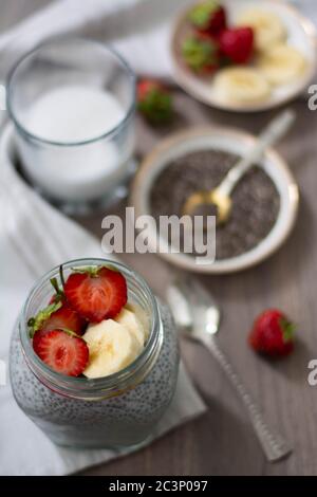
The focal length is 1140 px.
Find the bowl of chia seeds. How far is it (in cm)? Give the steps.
Pixel: (204, 173)
Opposite edges: (143, 163), (291, 228)
Apparent size = √((291 − 143)² + (228 − 163)²) = 162 px
Real size ≈ 10.7 cm
Depth = focal length × real size ÷ apparent size = 1140 × 10.7 ÷ 162 = 75.3 cm
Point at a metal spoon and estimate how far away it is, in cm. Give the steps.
Pixel: (204, 331)
Opposite edges: (176, 278), (280, 458)
Apparent size = √((280 − 176)² + (458 − 278)²) = 208 px
Real size ≈ 12.7 cm
Depth = focal length × real size ÷ apparent size = 1140 × 12.7 ÷ 208 = 69.6 cm
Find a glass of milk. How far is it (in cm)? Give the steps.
Pixel: (73, 121)
Opposite edges: (64, 38), (84, 212)
Apparent size = √((84 − 64)² + (212 − 38)²) = 175 px
Real size ≈ 11.5 cm
Depth = focal length × real size ÷ apparent size = 1140 × 11.5 ÷ 175 = 74.9 cm
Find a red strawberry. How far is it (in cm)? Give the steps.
Pixel: (96, 293)
Opposite edges: (63, 288), (127, 297)
Apparent size = √((127 − 63)² + (297 − 288)²) = 65 px
Real size ≈ 3.3 cm
Depth = focal length × real size ÷ apparent size = 1140 × 3.3 ÷ 65 = 57.9 cm
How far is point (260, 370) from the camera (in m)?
0.69
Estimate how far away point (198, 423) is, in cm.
66.9
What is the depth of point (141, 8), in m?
0.82
